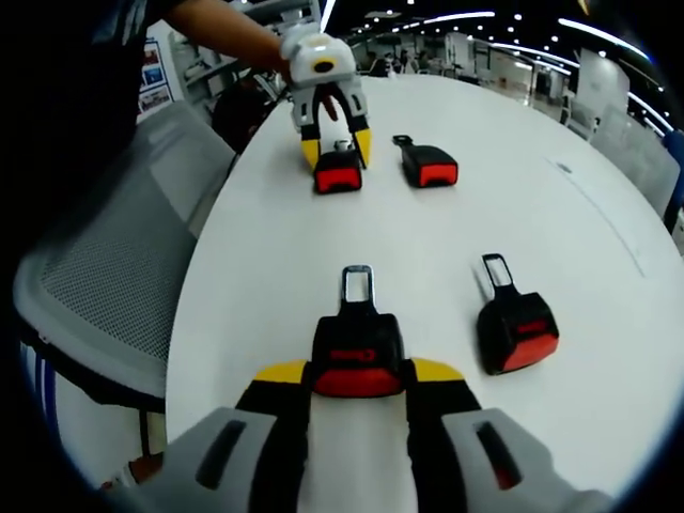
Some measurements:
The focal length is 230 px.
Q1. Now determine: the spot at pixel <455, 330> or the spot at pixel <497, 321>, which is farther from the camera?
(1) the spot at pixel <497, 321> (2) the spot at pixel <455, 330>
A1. (2) the spot at pixel <455, 330>

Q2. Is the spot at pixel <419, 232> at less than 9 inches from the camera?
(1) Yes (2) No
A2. (1) Yes

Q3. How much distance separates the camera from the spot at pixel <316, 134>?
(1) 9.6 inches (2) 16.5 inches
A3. (1) 9.6 inches

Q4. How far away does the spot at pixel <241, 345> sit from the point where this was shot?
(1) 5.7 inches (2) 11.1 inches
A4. (1) 5.7 inches

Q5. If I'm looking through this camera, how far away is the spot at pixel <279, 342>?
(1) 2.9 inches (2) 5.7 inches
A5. (2) 5.7 inches

